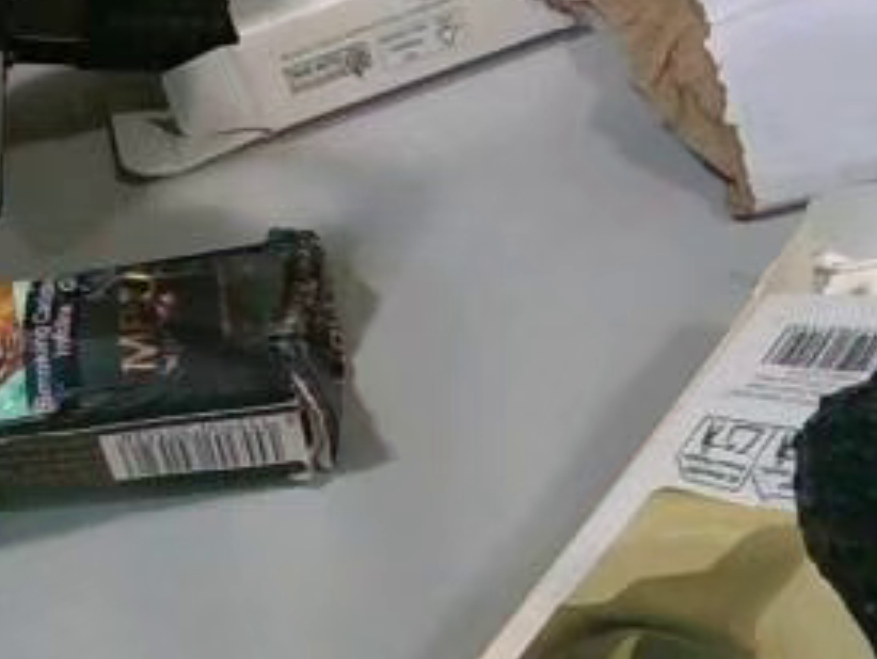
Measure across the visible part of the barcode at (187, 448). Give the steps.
Real span ≈ 3.0 cm
Endpoints: (105, 456), (302, 438)
Span in pixels = √((302 − 105)² + (456 − 438)²) = 198 px
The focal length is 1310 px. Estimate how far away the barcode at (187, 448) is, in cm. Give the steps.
Depth = focal length × real span ÷ span in pixels = 1310 × 3.0 ÷ 198 = 19.8 cm
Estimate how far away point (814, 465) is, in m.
0.099
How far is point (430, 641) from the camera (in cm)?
17.6
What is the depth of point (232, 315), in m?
0.203
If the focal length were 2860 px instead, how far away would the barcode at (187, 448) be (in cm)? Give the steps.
Depth = focal length × real span ÷ span in pixels = 2860 × 3.0 ÷ 198 = 43.3 cm
